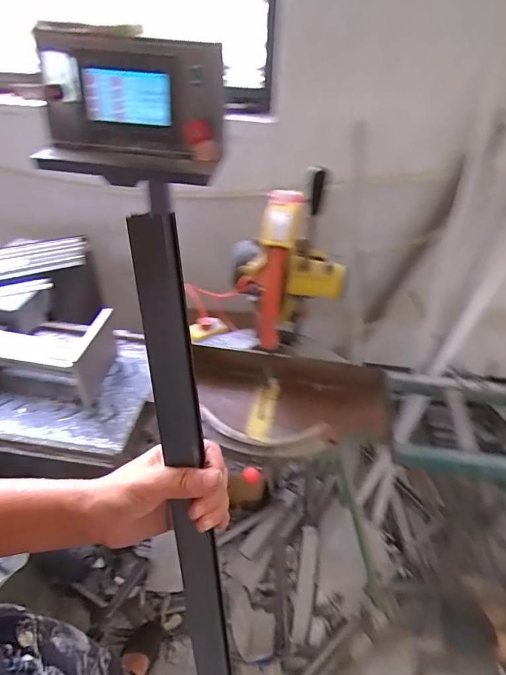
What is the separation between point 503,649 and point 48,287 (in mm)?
1579

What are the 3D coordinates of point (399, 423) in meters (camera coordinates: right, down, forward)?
(0.399, 0.234, 1.152)

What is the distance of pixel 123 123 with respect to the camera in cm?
89.9

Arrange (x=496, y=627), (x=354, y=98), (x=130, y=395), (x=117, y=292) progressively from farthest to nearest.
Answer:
(x=117, y=292) → (x=354, y=98) → (x=496, y=627) → (x=130, y=395)

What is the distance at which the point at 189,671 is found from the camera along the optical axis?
3.927ft

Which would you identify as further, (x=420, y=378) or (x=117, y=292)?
(x=117, y=292)

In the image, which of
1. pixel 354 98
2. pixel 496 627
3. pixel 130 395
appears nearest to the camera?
pixel 130 395

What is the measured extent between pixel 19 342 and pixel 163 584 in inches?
32.80

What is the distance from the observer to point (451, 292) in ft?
3.67

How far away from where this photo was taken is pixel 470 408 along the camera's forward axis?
5.695 feet

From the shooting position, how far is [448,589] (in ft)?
4.13

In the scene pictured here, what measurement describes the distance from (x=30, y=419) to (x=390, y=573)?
3.773ft

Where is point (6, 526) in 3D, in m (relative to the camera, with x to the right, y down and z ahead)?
(-0.205, 0.156, 0.350)

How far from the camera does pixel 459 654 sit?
1.16m

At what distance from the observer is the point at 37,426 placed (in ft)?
3.07

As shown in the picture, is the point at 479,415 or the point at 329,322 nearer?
the point at 329,322

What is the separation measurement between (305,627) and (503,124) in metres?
1.45

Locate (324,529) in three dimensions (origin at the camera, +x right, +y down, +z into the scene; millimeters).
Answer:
(231, 624, 1374)

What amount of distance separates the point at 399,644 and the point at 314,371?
0.86 m

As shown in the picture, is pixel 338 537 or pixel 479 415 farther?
pixel 479 415

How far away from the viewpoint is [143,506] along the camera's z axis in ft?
1.11

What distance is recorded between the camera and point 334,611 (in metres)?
1.26

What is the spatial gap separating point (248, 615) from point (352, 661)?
1.023ft
